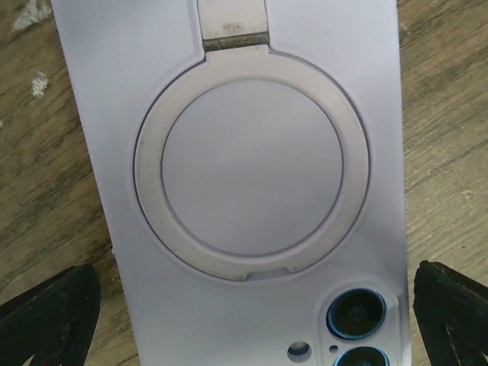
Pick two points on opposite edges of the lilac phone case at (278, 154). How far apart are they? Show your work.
Actual span ≈ 7.4 cm
Endpoints: (92, 161), (402, 150)
Apparent span = √((402 - 92)² + (161 - 150)²) = 310 px
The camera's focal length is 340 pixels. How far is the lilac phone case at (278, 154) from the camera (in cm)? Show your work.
Distance = focal length × actual span / apparent span = 340 × 7.4 / 310 = 8.1 cm
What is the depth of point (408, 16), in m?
0.088
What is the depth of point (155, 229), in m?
0.083
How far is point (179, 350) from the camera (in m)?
0.090
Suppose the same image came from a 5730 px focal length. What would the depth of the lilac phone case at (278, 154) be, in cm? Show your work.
Distance = focal length × actual span / apparent span = 5730 × 7.4 / 310 = 136.8 cm
